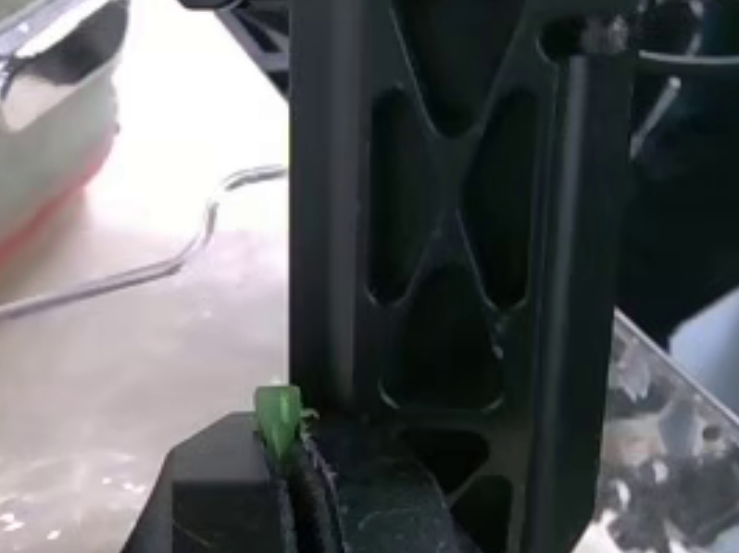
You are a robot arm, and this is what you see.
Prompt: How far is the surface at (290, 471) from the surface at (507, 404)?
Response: 1.0 inches

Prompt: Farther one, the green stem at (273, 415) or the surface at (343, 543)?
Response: the green stem at (273, 415)

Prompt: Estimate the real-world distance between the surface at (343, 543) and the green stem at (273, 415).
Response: 0.9 inches

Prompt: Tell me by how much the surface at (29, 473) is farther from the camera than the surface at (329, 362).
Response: 5.1 inches

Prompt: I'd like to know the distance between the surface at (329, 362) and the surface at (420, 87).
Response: 1.0 inches

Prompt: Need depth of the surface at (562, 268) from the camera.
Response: 4.0 inches

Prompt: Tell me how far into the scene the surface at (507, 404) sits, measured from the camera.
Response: 4.0 inches

